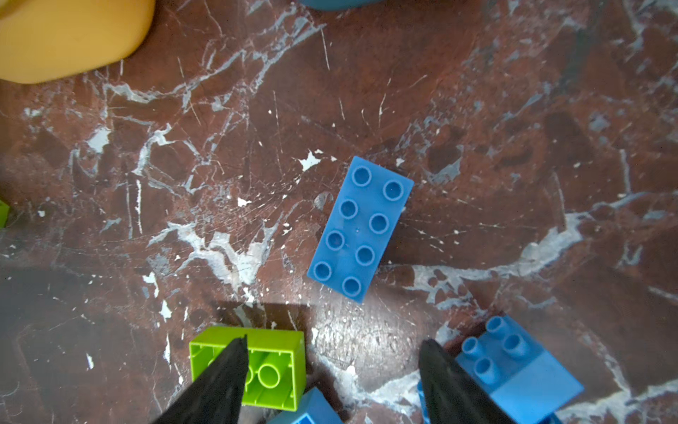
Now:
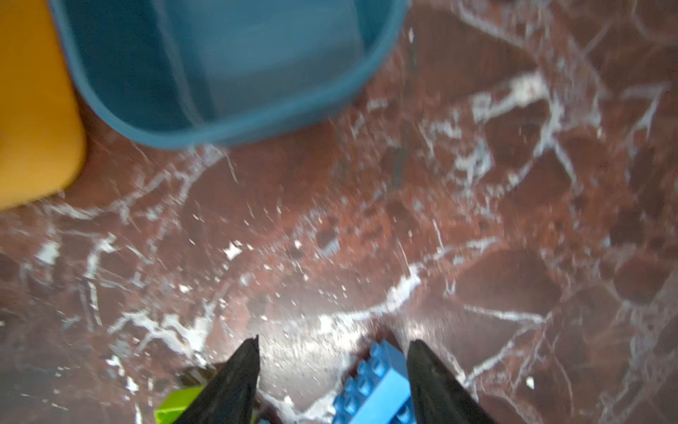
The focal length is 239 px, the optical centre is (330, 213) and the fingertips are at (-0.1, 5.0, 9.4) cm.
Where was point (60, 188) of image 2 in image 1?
[118, 58]
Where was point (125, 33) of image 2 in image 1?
out of view
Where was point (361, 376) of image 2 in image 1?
[472, 355]
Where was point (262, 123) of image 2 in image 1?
out of view
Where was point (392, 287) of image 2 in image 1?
[532, 240]
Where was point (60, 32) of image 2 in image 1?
out of view
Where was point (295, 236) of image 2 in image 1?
[398, 150]
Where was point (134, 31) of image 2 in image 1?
out of view
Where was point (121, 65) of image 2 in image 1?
out of view
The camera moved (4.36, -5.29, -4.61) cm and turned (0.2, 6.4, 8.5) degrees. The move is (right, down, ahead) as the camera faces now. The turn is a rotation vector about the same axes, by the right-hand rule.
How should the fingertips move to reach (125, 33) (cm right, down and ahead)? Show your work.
In image 1: out of view, so can't triangulate
Estimated depth ≈ 14.3 cm
Right of the camera ≈ -12.3 cm
Down from the camera ≈ -10.1 cm
From the fingertips = (right, down, depth) − fingertips = (-12.3, -10.1, 14.3) − (-0.1, 5.0, 9.4) = (-12.2, -15.1, 4.9) cm
Between the fingers? no
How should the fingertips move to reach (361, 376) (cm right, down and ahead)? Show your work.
In image 1: (472, 355)
Lens distortion: small
With the camera's turn undone = (472, 355) rotated by (-0.2, -6.4, -8.5) degrees = (456, 328)
Parallax in x = 456 − 361 = 95 px
Pixels from centre = 456 − 330 = 126 px
Depth = (focal length × move right − pixels from centre × move ahead) / parallax = (239 × 4.36 − 126 × (-4.61)) / 95 = (1042.04 − (-580.86)) / 95 = 1622.9 / 95 = 17.1 cm
Right of the camera ≈ 2.2 cm
Down from the camera ≈ 10.9 cm
From the fingertips = (right, down, depth) − fingertips = (2.2, 10.9, 17.1) − (-0.1, 5.0, 9.4) = (2.3, 5.9, 7.7) cm
Between the fingers? no
